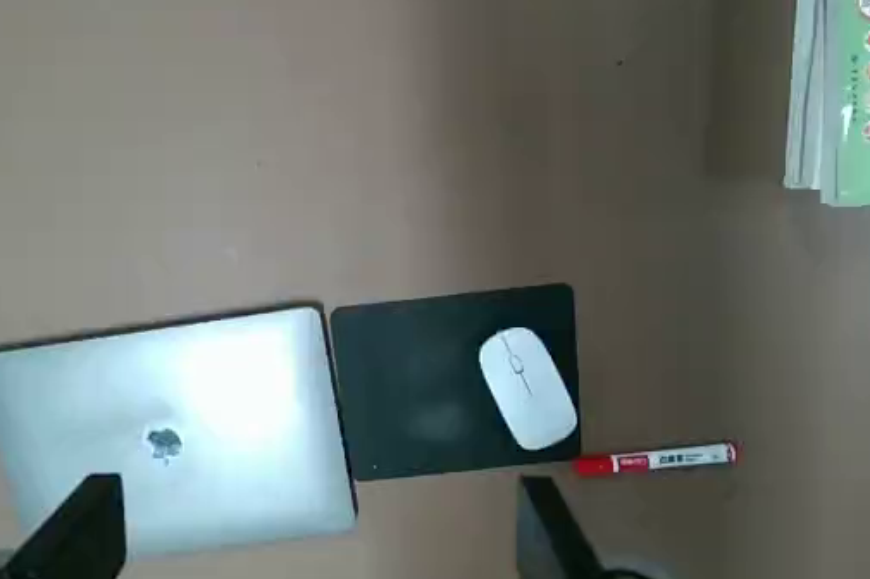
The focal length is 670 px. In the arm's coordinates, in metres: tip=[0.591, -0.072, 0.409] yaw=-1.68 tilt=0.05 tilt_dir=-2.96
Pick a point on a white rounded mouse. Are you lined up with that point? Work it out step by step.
White rounded mouse: pixel (533, 397)
Spot straight below the gripper: (352, 243)
Offset right in the picture: about 0.152 m
Offset up in the picture: about -0.127 m
Picture right, in the arm's axes = (cos(yaw), sin(yaw)) = (cos(-1.68), sin(-1.68)) = (-0.109, -0.994)
Picture up, in the arm's axes = (-sin(yaw), cos(yaw)) = (0.994, -0.109)
Move = offset right * picture right + offset up * picture up = 0.152 * (-0.109, -0.994) + (-0.127) * (0.994, -0.109) = (-0.143, -0.137) m
Target = tip + move = (0.591, -0.072) + (-0.143, -0.137) = (0.448, -0.209) m
Distance to move = sqrt((-0.143)^2 + (-0.137)^2) = 0.198 m
Lined up (within 0.02 m)? 0.198 >= 0.02, so no
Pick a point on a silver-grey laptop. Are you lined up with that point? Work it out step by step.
Silver-grey laptop: pixel (214, 421)
Spot straight below the gripper: (352, 243)
Offset right in the picture: about -0.120 m
Offset up in the picture: about -0.154 m
Picture right, in the arm's axes = (cos(yaw), sin(yaw)) = (cos(-1.68), sin(-1.68)) = (-0.109, -0.994)
Picture up, in the arm's axes = (-sin(yaw), cos(yaw)) = (0.994, -0.109)
Move = offset right * picture right + offset up * picture up = -0.120 * (-0.109, -0.994) + (-0.154) * (0.994, -0.109) = (-0.140, 0.136) m
Target = tip + move = (0.591, -0.072) + (-0.140, 0.136) = (0.451, 0.064) m
Distance to move = sqrt((-0.140)^2 + 0.136^2) = 0.195 m
Lined up (within 0.02 m)? 0.195 >= 0.02, so no
